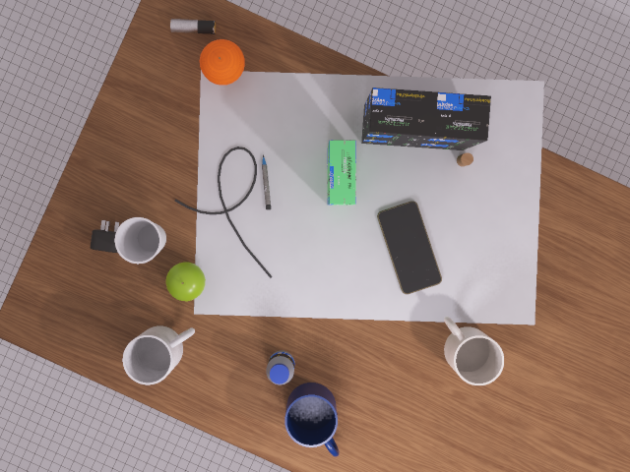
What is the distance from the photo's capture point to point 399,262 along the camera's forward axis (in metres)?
1.446

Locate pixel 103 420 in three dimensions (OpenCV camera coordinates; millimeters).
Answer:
(-498, 435, 2113)

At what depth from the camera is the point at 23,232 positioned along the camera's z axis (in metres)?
2.101

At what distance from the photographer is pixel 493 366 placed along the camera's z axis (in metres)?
1.401

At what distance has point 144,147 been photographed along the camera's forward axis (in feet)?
4.754

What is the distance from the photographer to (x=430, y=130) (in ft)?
4.058

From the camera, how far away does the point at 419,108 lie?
1.236m

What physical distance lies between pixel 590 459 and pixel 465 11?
42.89 inches

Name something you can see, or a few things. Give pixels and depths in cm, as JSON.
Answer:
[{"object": "box", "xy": [425, 119], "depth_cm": 123.6}]

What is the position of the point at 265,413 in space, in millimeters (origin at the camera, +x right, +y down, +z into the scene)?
(-81, 290, 1462)

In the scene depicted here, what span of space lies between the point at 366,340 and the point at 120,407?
2.892 feet

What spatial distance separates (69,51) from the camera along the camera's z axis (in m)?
2.088

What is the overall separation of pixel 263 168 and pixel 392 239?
237 millimetres

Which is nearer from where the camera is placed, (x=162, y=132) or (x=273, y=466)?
(x=162, y=132)

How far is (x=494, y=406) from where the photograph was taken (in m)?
1.461

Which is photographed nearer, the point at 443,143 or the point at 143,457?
the point at 443,143

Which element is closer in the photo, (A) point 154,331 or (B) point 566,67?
(A) point 154,331

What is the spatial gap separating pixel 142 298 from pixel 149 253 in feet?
0.260
